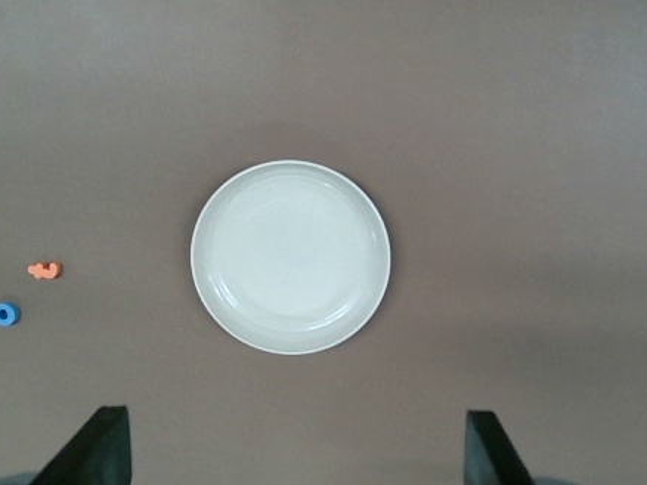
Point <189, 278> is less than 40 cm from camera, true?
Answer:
No.
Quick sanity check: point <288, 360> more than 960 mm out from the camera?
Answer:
No.
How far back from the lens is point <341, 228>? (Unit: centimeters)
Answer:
Depth: 58.2 cm.
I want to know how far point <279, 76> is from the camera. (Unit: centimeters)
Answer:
Somewhere near 55.7 cm.
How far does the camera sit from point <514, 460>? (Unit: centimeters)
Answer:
I'd estimate 12.2 cm.
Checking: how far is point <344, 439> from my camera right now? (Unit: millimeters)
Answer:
The depth is 640 mm.
